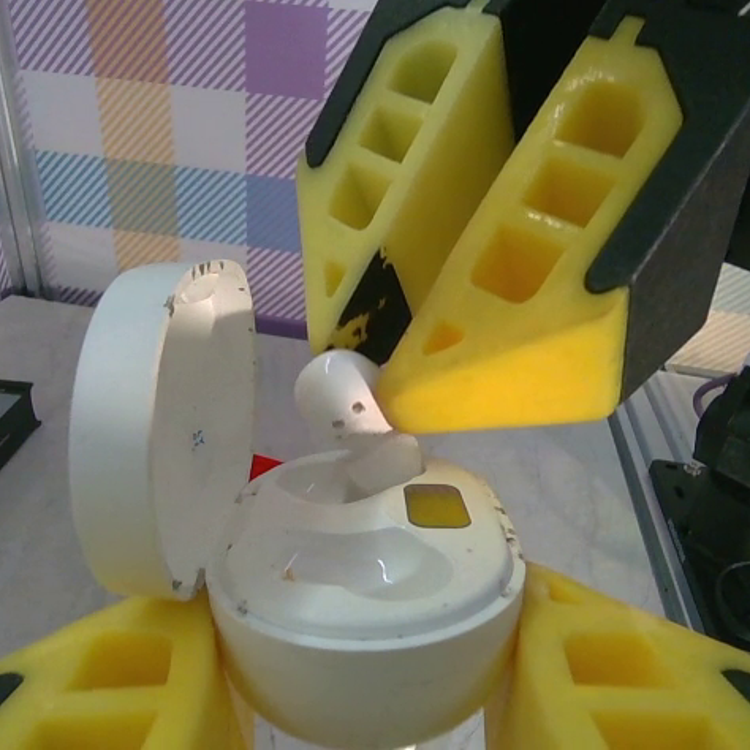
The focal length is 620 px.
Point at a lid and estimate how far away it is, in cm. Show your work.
Pixel: (192, 386)
Edge pixels: (152, 595), (170, 265)
Size in pixels = sqrt((170 - 152)^2 + (595 - 265)^2) = 330 px
Real size: about 3.6 cm
Distance from the camera = focal length * real size / size in pixels = 620 * 3.6 / 330 = 6.8 cm
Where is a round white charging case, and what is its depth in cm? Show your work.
Pixel: (364, 611)
Edge pixels: (83, 348), (483, 701)
Size in pixels = sqrt((483 - 83)^2 + (701 - 348)^2) = 533 px
Real size: about 5.7 cm
Distance from the camera = focal length * real size / size in pixels = 620 * 5.7 / 533 = 6.6 cm
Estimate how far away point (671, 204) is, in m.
0.08
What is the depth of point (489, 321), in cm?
8.7
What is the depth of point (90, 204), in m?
0.77
